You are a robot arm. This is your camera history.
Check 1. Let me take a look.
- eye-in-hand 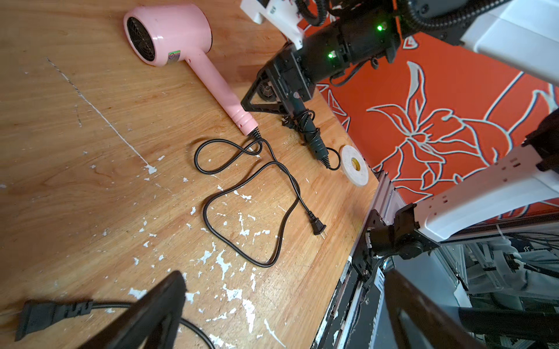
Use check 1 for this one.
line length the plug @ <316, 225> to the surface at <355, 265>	0.137 metres
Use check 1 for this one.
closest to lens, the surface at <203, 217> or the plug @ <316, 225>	the surface at <203, 217>
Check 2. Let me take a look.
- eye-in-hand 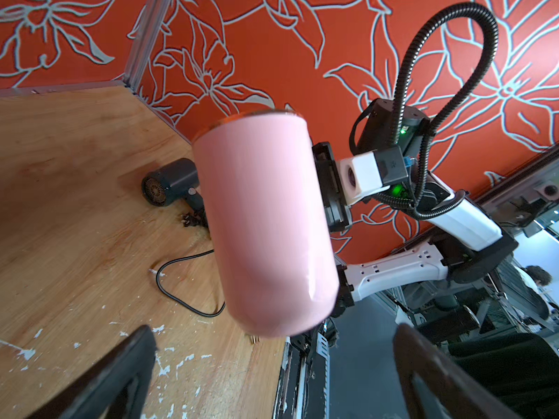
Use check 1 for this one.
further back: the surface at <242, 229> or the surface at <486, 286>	the surface at <486, 286>
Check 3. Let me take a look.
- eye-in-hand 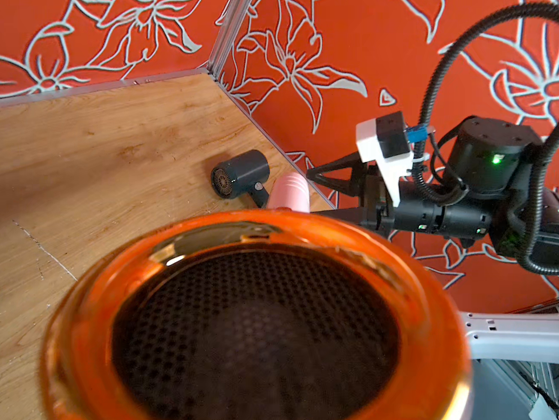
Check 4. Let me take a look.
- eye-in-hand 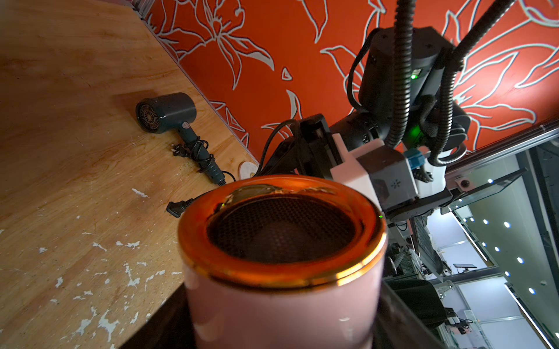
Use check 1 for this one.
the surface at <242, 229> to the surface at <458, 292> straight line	0.893 metres
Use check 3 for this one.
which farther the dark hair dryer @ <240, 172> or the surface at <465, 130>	the dark hair dryer @ <240, 172>
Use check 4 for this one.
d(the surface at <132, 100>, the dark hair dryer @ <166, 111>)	0.097 metres
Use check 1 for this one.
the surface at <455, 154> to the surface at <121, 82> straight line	0.820 metres
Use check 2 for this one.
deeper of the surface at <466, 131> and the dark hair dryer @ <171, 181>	the surface at <466, 131>
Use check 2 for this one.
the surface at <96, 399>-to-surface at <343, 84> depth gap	0.568 metres
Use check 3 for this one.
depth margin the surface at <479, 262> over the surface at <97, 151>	0.166 metres
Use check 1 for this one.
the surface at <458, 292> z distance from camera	0.726 metres
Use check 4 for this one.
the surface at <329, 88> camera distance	0.651 metres
